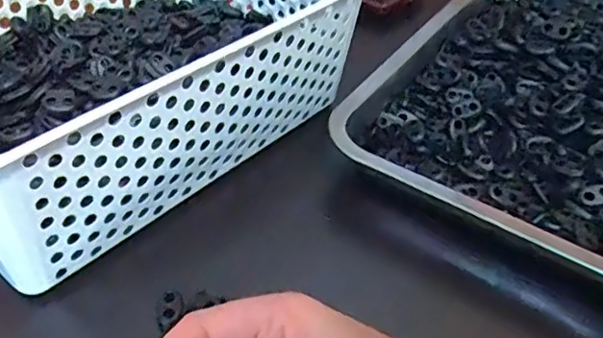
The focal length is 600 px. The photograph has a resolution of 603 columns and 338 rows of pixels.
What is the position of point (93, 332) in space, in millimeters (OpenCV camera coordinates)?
(-123, 97, 353)

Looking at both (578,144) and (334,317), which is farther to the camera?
(578,144)

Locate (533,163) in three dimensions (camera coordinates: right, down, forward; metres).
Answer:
(0.158, -0.004, 0.429)

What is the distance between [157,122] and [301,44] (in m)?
0.118

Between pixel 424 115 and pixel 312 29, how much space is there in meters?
0.111

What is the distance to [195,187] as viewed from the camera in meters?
0.389

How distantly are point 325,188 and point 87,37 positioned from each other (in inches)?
8.37

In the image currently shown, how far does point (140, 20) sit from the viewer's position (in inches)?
18.63

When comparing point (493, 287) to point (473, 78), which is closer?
point (493, 287)

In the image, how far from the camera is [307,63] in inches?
16.05

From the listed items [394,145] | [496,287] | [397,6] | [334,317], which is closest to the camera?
[334,317]

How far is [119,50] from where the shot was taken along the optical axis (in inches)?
17.07

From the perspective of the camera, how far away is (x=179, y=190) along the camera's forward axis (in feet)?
1.243

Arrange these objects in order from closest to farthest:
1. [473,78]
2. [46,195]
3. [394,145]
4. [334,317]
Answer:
[334,317] → [46,195] → [394,145] → [473,78]

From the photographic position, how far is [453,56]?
494 millimetres

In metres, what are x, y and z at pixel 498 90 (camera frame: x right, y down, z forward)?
(0.145, -0.059, 0.460)

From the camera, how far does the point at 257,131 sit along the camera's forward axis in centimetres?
40.8

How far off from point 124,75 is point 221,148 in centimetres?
9.1

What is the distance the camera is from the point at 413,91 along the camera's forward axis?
46.6 cm

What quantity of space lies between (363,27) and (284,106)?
8.90 inches

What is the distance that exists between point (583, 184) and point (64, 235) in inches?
12.66

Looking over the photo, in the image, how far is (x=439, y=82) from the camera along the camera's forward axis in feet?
1.545
